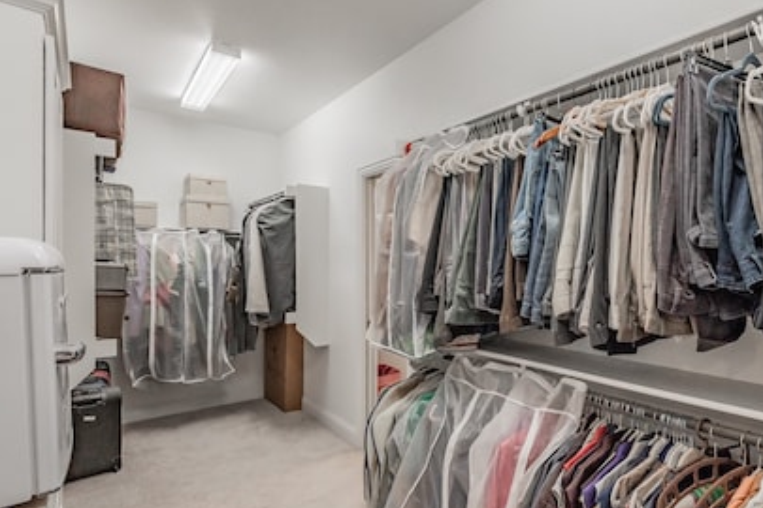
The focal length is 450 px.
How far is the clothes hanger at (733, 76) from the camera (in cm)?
105.1
